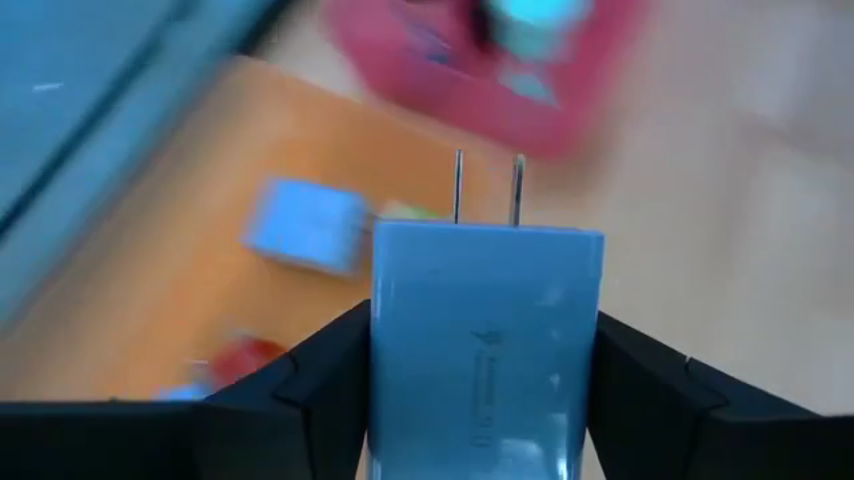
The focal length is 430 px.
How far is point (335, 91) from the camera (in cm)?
33.5
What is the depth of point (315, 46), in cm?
35.3
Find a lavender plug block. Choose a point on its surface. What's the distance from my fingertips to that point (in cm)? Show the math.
Where the fingertips would meet: pixel (471, 319), depth ≈ 11.0 cm
Lavender plug block: pixel (483, 350), depth ≈ 8.4 cm
Ahead = object depth - fingertip depth = 8.4 - 11.0 = -2.6 cm
Right of the fingertips ≈ 0.0 cm
Down from the fingertips ≈ 0.1 cm
Total distance = √(ahead² + right² + down²) = √((-2.6)² + 0.0² + 0.1²) = 2.6 cm
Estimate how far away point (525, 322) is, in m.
0.084
